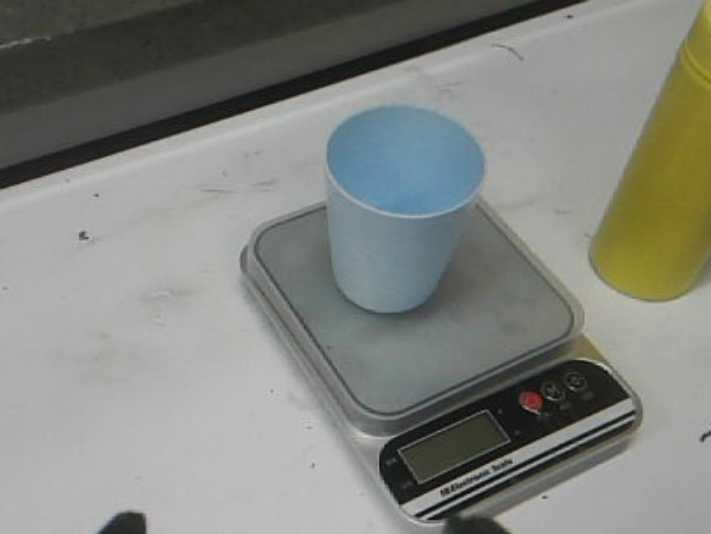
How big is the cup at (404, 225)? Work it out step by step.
Actual size: about 9.9 cm
Edge pixels: (404, 106), (404, 310)
Apparent size = 310 - 106 = 204 px
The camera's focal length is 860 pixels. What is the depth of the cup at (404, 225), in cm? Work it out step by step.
Distance from the camera = focal length * actual size / apparent size = 860 * 9.9 / 204 = 41.7 cm
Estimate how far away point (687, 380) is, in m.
0.479
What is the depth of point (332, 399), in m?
0.433
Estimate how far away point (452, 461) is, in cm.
41.6
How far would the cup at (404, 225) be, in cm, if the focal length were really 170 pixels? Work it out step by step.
Distance from the camera = focal length * actual size / apparent size = 170 * 9.9 / 204 = 8.2 cm
